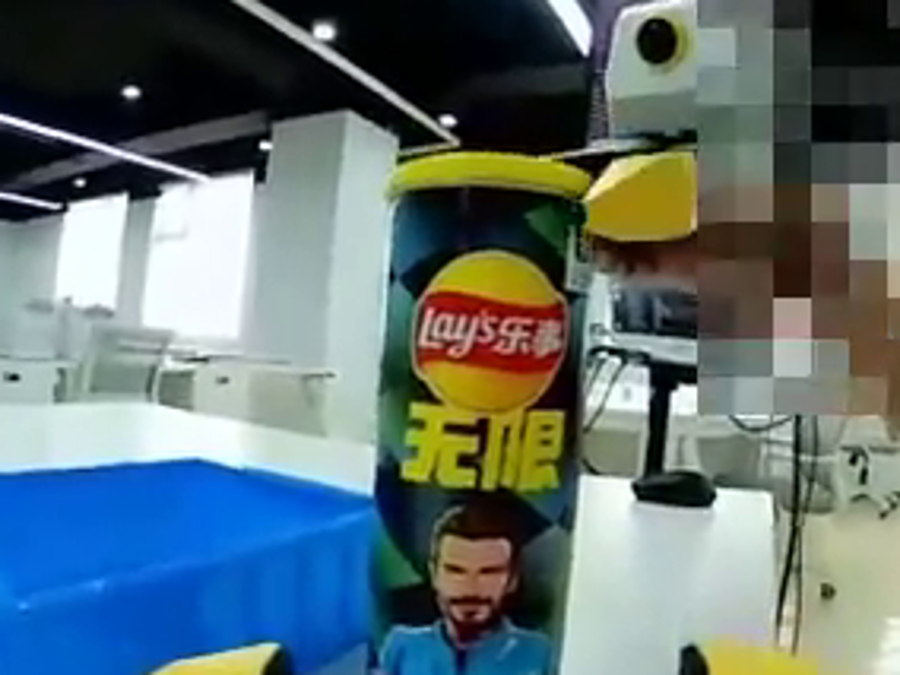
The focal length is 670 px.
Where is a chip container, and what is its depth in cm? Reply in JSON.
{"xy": [473, 476], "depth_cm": 18.1}
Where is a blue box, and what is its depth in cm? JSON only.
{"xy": [122, 584], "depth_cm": 17.7}
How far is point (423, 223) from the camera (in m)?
0.186
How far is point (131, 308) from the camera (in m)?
5.475
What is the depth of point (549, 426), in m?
0.188
